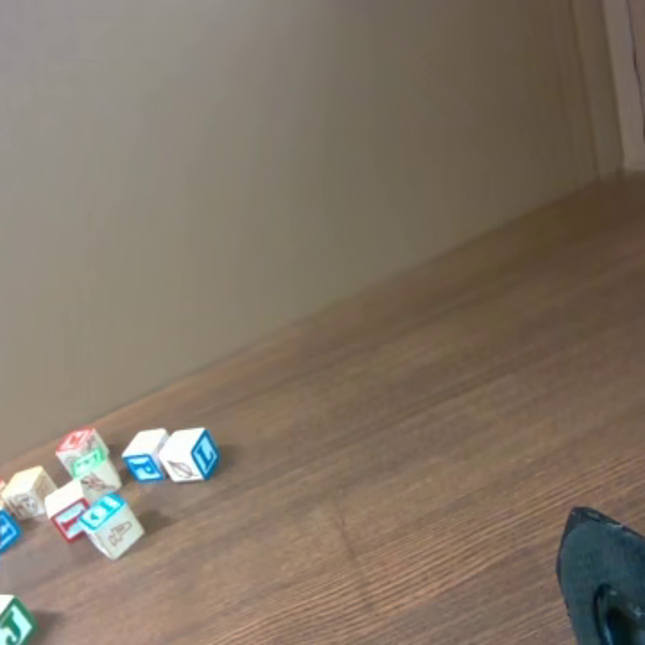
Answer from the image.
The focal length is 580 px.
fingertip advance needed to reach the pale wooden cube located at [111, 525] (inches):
9.5
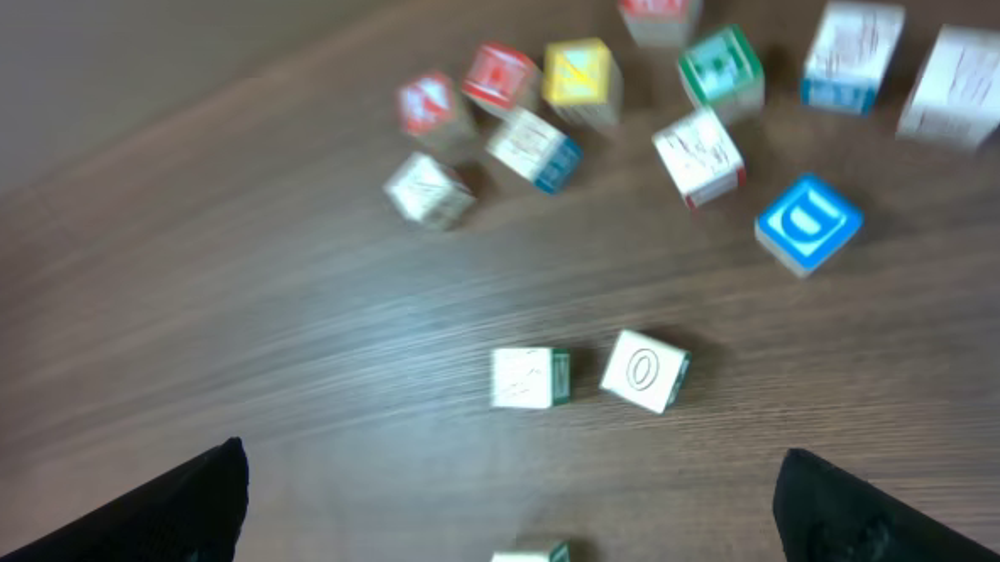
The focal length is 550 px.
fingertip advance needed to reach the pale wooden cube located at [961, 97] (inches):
5.9
